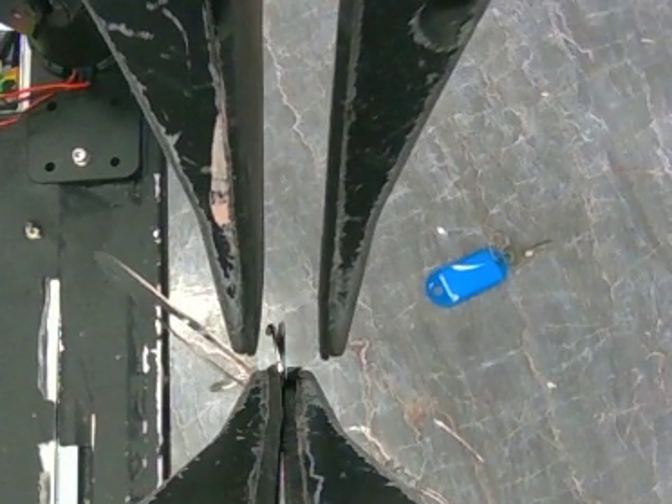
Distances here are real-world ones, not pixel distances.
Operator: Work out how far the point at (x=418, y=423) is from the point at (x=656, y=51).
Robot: Looks like 26.7 cm.
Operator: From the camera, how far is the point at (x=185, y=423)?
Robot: 42.8 cm from the camera.
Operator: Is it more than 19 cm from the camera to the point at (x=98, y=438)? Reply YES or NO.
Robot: YES
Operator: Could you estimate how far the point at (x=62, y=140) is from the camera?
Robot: I'd estimate 46.6 cm.
